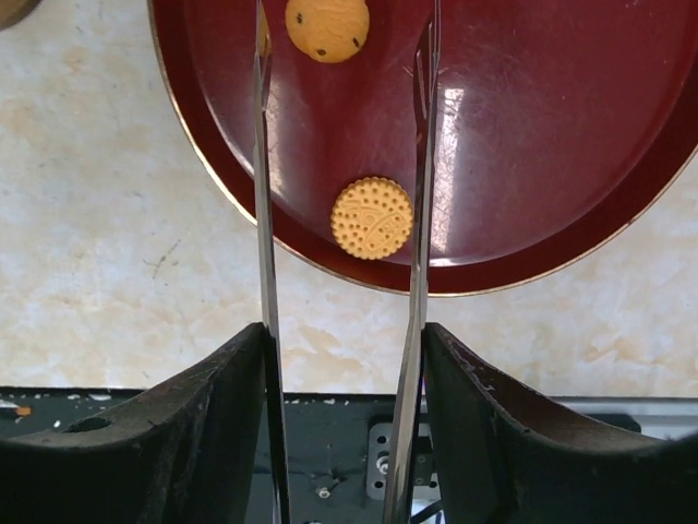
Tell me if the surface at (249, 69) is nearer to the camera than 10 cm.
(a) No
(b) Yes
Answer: (a)
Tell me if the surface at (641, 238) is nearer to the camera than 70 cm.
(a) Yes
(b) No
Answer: (a)
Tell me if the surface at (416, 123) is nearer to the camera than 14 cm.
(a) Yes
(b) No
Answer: (b)
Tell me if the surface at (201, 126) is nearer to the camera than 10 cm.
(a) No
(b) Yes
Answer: (a)
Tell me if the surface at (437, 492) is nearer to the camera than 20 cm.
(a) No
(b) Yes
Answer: (a)
